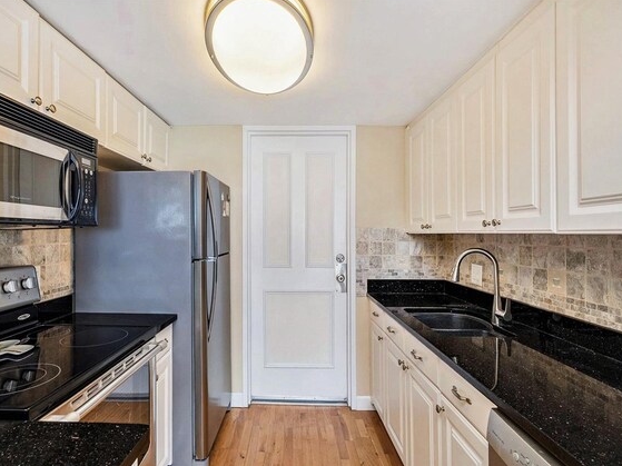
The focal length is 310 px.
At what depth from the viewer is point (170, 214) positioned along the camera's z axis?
1.76m

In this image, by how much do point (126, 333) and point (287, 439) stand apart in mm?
1329

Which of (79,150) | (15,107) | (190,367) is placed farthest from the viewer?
(190,367)

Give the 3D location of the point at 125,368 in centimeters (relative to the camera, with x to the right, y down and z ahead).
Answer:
(-76, 55, 130)

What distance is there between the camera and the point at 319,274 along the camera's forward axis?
8.46 ft

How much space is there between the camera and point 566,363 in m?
1.09

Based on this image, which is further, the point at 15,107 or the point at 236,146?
the point at 236,146

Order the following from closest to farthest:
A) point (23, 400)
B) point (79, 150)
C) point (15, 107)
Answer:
1. point (23, 400)
2. point (15, 107)
3. point (79, 150)

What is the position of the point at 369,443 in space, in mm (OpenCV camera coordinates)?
(393, 1397, 2075)

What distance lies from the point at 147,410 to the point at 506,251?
2.00 m

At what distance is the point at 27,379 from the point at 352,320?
1.97m

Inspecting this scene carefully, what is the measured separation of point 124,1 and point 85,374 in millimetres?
1364

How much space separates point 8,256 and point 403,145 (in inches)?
100

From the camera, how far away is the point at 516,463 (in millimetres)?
789

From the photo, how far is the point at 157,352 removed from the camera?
1532mm

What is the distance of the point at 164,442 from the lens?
1.63m

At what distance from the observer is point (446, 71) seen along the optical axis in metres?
1.68

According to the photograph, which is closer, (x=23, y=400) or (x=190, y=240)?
(x=23, y=400)

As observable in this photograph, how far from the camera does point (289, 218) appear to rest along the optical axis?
2.58 m

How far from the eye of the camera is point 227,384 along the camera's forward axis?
2339 millimetres

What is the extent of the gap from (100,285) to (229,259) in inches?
34.8

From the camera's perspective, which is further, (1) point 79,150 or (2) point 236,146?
(2) point 236,146

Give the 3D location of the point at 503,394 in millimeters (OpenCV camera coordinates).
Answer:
(556, 466, 896)
